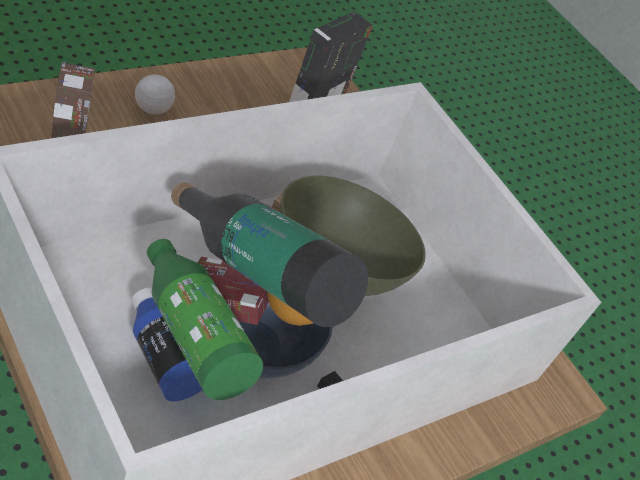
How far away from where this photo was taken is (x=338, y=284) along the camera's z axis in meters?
0.89

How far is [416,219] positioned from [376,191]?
0.08m

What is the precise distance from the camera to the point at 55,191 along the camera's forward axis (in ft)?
3.50

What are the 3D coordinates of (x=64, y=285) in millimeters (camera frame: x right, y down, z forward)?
(-303, 54, 1101)

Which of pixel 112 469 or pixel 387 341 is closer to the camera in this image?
pixel 112 469

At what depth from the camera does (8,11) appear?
287.4cm

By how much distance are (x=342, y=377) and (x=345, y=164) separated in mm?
340

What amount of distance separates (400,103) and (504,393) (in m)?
0.41

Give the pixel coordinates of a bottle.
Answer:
[279, 254]

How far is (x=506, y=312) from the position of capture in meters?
1.22

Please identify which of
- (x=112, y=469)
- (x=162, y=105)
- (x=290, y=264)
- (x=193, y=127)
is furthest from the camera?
(x=162, y=105)

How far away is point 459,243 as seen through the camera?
127.3 centimetres

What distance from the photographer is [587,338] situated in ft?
8.72

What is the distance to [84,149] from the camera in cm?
103.8

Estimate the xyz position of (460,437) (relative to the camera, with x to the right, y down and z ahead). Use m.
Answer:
(0.170, 0.239, 1.125)

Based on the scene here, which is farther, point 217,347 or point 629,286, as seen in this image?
point 629,286

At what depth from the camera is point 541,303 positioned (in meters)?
1.17

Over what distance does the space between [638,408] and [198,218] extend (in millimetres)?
1857
